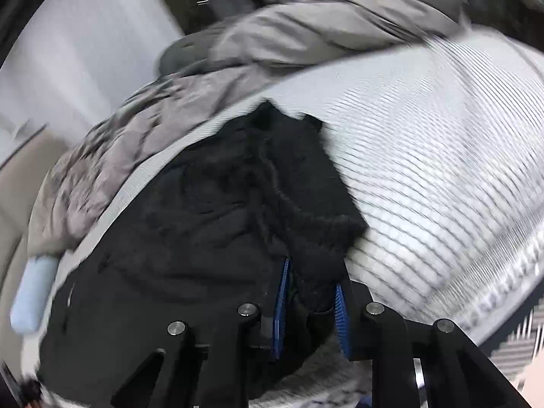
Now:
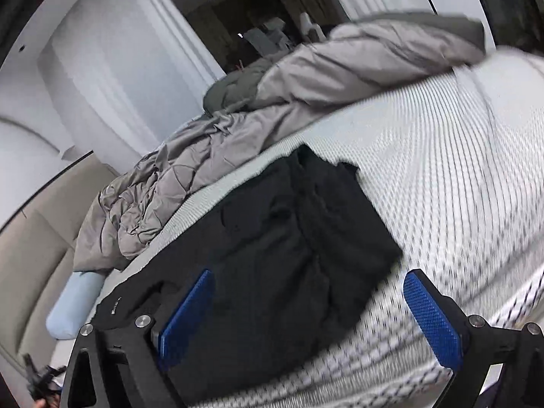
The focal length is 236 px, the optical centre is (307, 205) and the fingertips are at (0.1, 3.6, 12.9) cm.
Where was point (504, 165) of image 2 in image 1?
[488, 137]
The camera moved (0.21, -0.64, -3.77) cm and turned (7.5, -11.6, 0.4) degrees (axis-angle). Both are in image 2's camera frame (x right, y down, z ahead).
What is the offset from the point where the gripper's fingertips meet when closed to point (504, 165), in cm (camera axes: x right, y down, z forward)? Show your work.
Match in image 1: (488, 137)
Lens distortion: too large to triangulate
Depth ≈ 17.7 cm
Right of the camera ≈ 20.5 cm
Down from the camera ≈ -4.1 cm
From the fingertips = (right, down, depth) − fingertips = (20.5, -4.1, 17.7) − (0.1, 3.6, 12.9) = (20.4, -7.7, 4.8) cm
Is that point where the fingertips would close? no
